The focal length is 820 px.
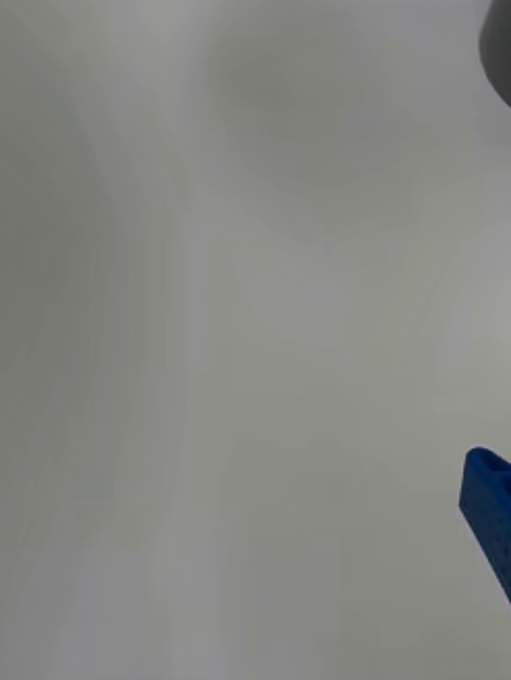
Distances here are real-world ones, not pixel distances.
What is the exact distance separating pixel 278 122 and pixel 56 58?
146mm

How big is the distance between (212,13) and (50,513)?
34.9 cm

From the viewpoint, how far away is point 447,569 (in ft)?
1.290

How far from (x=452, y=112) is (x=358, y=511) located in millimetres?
271

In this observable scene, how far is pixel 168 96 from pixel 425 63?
178 mm

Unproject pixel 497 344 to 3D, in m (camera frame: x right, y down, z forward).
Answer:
(0.128, 0.001, 0.453)

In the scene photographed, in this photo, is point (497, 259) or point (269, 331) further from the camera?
point (497, 259)

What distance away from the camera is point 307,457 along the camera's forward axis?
0.406 metres

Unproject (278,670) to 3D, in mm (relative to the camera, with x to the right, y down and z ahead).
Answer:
(9, 138, 360)

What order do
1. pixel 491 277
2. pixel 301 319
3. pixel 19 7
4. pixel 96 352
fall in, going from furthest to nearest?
pixel 19 7 > pixel 491 277 > pixel 301 319 > pixel 96 352

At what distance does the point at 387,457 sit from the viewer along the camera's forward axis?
413 millimetres

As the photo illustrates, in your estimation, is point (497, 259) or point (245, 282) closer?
point (245, 282)

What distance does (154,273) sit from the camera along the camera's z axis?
1.433 ft

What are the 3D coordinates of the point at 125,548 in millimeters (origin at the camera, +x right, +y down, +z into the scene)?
(-59, 92, 371)

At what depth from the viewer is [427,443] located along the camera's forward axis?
1.378 ft

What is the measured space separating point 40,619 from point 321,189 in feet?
0.912

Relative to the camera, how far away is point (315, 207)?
1.560 feet

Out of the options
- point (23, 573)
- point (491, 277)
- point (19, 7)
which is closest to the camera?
point (23, 573)

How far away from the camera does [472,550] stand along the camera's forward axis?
398mm

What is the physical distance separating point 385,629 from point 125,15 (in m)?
0.398

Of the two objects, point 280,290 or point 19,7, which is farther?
point 19,7

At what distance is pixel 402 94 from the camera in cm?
52.8

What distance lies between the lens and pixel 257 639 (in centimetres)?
36.5
